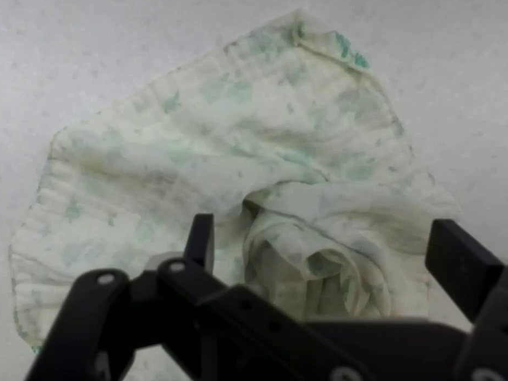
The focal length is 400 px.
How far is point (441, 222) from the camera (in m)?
0.153
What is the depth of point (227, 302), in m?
0.092
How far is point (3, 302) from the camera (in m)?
0.244
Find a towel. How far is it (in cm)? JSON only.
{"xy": [202, 130], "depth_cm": 20.1}
